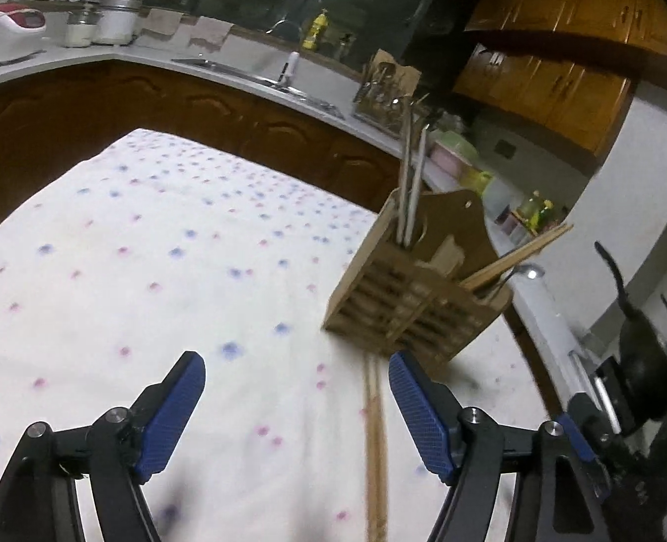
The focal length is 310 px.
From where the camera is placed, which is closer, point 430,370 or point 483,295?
point 483,295

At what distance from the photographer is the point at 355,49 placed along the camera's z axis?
57.38 inches

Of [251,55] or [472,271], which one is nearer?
[472,271]

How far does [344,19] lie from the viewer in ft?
4.424

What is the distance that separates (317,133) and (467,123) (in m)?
1.241

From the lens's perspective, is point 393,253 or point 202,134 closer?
point 393,253

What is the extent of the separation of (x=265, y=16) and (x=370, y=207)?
129.2cm

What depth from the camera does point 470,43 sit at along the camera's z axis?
142.2 cm

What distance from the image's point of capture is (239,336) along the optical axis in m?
0.244

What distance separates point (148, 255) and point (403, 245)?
23.3cm

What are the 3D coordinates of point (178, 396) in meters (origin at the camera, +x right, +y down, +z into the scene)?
(-0.049, 0.040, 0.083)

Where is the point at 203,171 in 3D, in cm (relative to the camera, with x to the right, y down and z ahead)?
(-19.5, -15.3, 42.1)

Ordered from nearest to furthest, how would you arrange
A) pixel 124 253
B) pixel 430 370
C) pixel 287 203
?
pixel 124 253 → pixel 430 370 → pixel 287 203

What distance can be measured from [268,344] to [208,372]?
0.204 feet

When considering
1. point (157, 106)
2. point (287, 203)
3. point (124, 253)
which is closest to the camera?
point (124, 253)

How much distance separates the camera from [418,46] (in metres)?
1.466

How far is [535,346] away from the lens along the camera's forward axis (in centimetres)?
49.9

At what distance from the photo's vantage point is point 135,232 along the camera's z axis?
0.866 feet

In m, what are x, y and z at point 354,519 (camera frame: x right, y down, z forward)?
(0.022, 0.177, 0.167)

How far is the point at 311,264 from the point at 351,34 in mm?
1721

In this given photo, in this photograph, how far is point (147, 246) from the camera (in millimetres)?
261

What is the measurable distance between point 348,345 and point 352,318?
0.030 metres

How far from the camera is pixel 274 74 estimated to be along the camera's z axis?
4.586 ft
